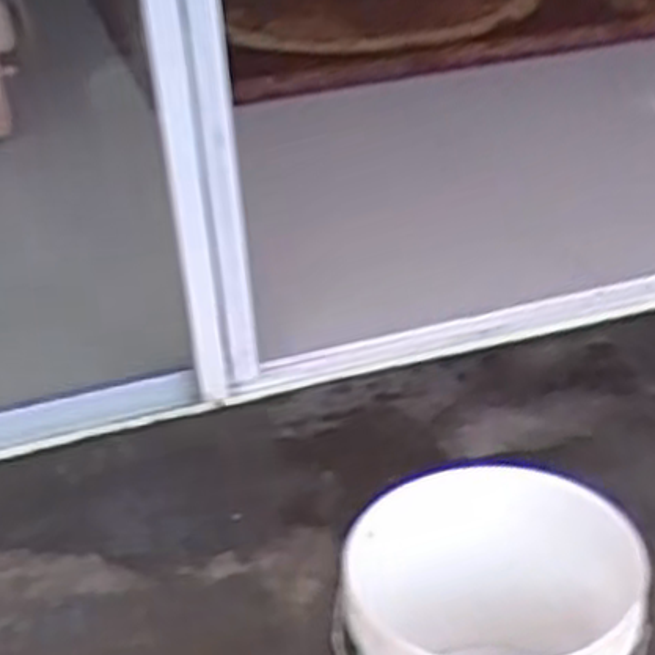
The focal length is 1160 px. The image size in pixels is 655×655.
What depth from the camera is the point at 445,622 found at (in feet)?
4.332

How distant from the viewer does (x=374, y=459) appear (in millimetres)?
1952

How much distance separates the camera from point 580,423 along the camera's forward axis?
6.454ft

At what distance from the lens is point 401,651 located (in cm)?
108.5

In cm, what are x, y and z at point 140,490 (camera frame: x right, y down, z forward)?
(-30.2, 26.5, 185.4)

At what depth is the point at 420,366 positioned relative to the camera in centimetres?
221.2

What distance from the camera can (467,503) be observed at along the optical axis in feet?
4.280

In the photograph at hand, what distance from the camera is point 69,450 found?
6.657 ft

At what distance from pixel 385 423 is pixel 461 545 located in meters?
0.760

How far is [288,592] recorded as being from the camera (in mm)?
1629

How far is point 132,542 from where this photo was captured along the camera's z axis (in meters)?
1.756

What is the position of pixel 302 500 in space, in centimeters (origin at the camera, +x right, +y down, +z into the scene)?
(-4.0, 27.7, 183.0)

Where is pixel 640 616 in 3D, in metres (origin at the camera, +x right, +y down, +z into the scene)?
(0.321, 0.296, 1.150)
